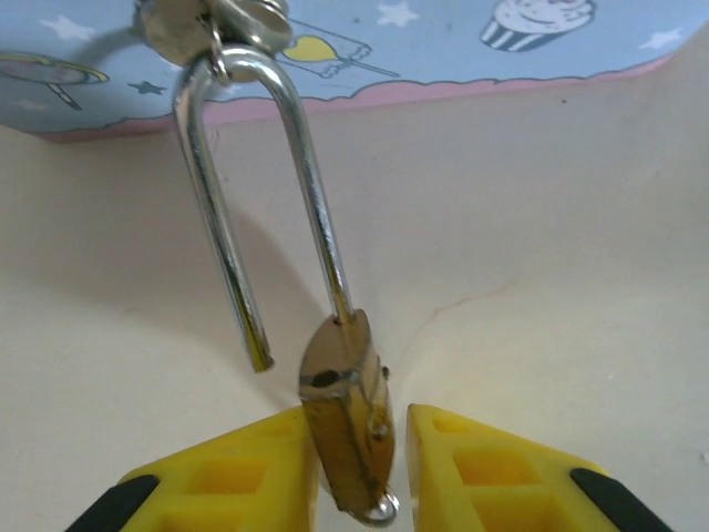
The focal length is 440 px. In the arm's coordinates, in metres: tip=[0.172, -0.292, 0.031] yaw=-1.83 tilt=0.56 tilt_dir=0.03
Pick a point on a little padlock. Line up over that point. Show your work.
Little padlock: at (338, 382)
Where the gripper would land: (363, 425)
Offset right in the picture: about 0.001 m
Offset up in the picture: about 0.014 m
Picture right, in the arm's axes = (cos(yaw), sin(yaw)) = (cos(-1.83), sin(-1.83)) = (-0.256, -0.967)
Picture up, in the arm's axes = (-sin(yaw), cos(yaw)) = (0.967, -0.256)
Move = offset right * picture right + offset up * picture up = 0.001 * (-0.256, -0.967) + 0.014 * (0.967, -0.256) = (0.013, -0.005) m
Target = tip + move = (0.172, -0.292) + (0.013, -0.005) = (0.185, -0.297) m
Distance to move = sqrt(0.013^2 + (-0.005)^2) = 0.014 m
Lined up before the move (within 0.02 m)? 0.014 < 0.02, so yes
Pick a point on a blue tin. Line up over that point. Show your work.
Blue tin: at (443, 44)
Where the gripper would land: (363, 425)
Offset right in the picture: about 0.019 m
Offset up in the picture: about 0.074 m
Picture right, in the arm's axes = (cos(yaw), sin(yaw)) = (cos(-1.83), sin(-1.83)) = (-0.256, -0.967)
Picture up, in the arm's axes = (-sin(yaw), cos(yaw)) = (0.967, -0.256)
Move = offset right * picture right + offset up * picture up = 0.019 * (-0.256, -0.967) + 0.074 * (0.967, -0.256) = (0.067, -0.037) m
Target = tip + move = (0.172, -0.292) + (0.067, -0.037) = (0.239, -0.329) m
Distance to move = sqrt(0.067^2 + (-0.037)^2) = 0.077 m
Lined up before the move (within 0.02 m)? 0.077 >= 0.02, so no
